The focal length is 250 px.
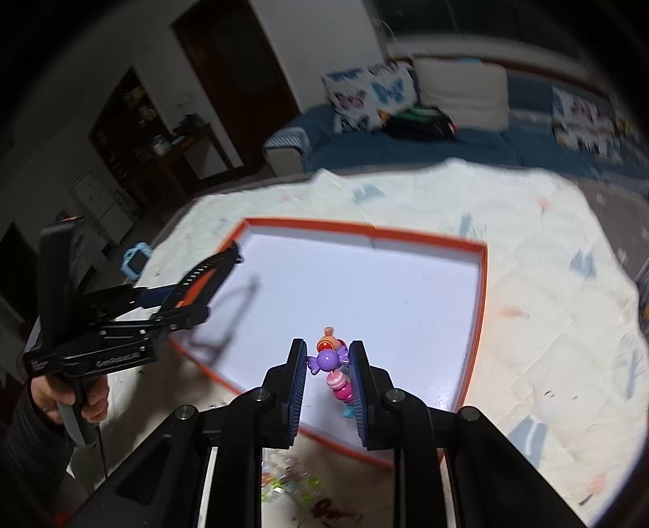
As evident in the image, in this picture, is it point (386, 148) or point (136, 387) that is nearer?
point (136, 387)

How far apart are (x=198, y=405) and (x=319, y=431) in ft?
0.409

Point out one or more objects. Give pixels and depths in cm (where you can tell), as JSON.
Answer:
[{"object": "colourful bead bracelet", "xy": [331, 362]}, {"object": "strap", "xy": [211, 264], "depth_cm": 21.0}]

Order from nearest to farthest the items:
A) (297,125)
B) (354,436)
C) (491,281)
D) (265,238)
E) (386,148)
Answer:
(354,436)
(491,281)
(265,238)
(386,148)
(297,125)

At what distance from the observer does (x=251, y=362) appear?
210 mm

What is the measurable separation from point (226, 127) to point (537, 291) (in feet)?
8.811

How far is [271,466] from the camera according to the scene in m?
0.145

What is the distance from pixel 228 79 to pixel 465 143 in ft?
7.404

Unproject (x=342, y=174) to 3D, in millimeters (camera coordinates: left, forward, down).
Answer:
(-25, 366, -167)

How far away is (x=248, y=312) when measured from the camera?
24.6 centimetres

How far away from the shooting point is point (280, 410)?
73 millimetres

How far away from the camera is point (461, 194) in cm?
25.5

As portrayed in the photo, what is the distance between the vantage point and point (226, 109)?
6.204 feet

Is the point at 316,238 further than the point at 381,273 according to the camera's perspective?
Yes

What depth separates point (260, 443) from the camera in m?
0.063

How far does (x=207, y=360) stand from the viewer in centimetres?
22.6

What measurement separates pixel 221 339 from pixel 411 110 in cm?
155.8

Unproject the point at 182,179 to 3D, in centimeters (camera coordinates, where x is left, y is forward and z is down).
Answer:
(178.3, 254.6, -126.6)
